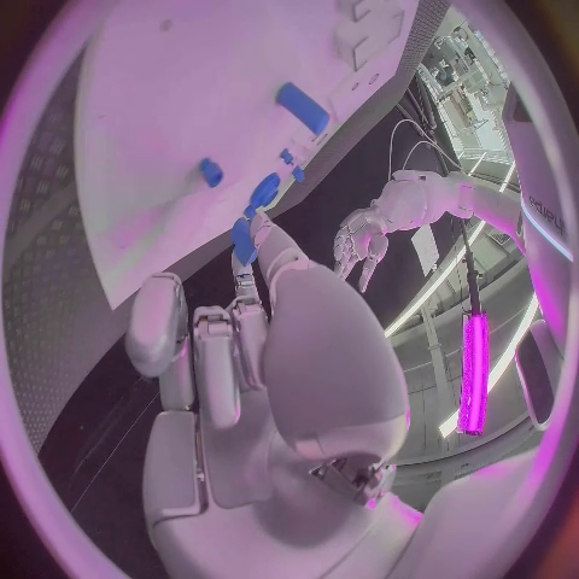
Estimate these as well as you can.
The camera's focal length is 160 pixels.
[request] At what distance from the camera does pixel (226, 209) appear (cm)? Round it. Reply in plain English.
[reply] Its depth is about 21 centimeters.
[request] Pixel (230, 177) — depth (cm)? Round it. Reply in plain English.
[reply] Maybe 15 centimeters.
[request] How far into the scene is pixel (251, 152), counting from the camera (cm)? Round it. Reply in plain English.
[reply] Pixel (251, 152) sits about 14 centimeters away.
